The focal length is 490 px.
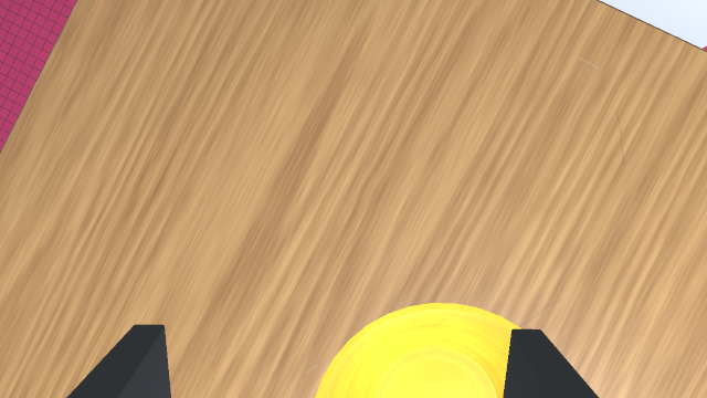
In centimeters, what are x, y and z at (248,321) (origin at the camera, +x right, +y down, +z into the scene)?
(-6.0, 7.0, 28.3)

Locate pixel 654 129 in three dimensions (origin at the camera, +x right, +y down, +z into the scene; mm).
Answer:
(166, -38, 272)

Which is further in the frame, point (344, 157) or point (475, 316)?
point (344, 157)

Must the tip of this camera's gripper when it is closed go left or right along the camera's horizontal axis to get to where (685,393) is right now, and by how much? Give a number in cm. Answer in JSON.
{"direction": "right", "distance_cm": 18.4}

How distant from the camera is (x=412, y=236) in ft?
0.91

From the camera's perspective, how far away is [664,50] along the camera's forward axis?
27.3cm

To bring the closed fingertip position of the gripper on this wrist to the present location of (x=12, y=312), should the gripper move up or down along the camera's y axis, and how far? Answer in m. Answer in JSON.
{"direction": "down", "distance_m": 0.028}

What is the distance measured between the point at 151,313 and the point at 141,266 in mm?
27

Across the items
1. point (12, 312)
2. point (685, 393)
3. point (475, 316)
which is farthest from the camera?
point (12, 312)

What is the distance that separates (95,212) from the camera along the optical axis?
28.9 cm

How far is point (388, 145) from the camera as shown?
28.0cm

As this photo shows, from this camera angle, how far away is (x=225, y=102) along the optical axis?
0.938 ft

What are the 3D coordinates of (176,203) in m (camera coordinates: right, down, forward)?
(-0.103, 0.003, 0.286)

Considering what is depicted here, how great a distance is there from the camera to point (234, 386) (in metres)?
0.28

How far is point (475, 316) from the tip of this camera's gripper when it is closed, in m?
0.14

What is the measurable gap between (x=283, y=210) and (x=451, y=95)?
0.12 meters

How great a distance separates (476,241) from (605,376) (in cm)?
10.1

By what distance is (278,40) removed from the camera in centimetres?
28.5

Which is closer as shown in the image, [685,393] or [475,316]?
[475,316]

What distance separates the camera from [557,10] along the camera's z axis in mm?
277

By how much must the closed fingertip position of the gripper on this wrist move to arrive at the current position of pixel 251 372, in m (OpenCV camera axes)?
(-0.055, 0.060, 0.169)

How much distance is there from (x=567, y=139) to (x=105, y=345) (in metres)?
0.29

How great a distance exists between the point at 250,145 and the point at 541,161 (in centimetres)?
16.5

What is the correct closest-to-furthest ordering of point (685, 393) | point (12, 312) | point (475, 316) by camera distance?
point (475, 316)
point (685, 393)
point (12, 312)

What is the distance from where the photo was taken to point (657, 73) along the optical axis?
0.895 ft

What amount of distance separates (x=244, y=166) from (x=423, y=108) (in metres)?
0.11
